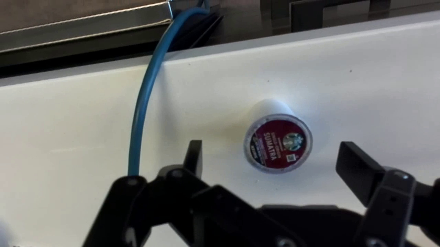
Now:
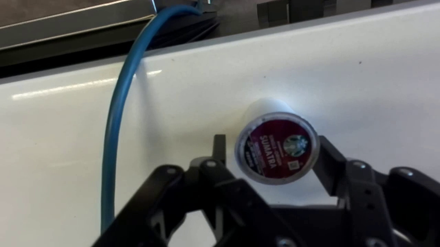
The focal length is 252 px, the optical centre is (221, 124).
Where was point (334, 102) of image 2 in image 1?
[328, 103]
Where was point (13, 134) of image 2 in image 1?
[45, 125]
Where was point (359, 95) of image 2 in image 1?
[349, 98]
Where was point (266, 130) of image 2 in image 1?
[269, 128]
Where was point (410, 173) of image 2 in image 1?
on the gripper
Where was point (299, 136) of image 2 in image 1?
[296, 134]
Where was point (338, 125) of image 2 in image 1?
[331, 123]
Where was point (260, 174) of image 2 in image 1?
[262, 164]
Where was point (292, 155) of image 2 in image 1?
[290, 150]
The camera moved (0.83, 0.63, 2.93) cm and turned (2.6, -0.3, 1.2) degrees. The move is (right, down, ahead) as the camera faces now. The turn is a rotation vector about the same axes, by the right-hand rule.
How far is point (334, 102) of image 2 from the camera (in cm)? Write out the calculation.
Same point in image 1: (328, 103)
Lens distortion: small
Corrected for the turn = (328, 103) rotated by (-2.6, 0.3, -1.2) degrees = (329, 112)
Parallax in y = 112 - 102 = 10 px
Pixels from centre = 112 - 124 = -12 px
Depth = (focal length · move down - pixels from centre · move ahead) / parallax = (252 · 0.63 - (-12) · 2.93) / 10 = (158.76 - (-35.16)) / 10 = 193.92 / 10 = 19.4 cm
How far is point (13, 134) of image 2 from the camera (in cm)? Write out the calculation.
Same point in image 1: (45, 125)
Lens distortion: small
Corrected for the turn = (45, 125) rotated by (-2.6, 0.3, -1.2) degrees = (47, 140)
Parallax in x = 47 - 13 = 34 px
Pixels from centre = 47 - 221 = -174 px
Depth = (focal length · move right - pixels from centre · move ahead) / parallax = (252 · 0.83 - (-174) · 2.93) / 34 = (209.16 - (-509.82)) / 34 = 718.98 / 34 = 21.1 cm
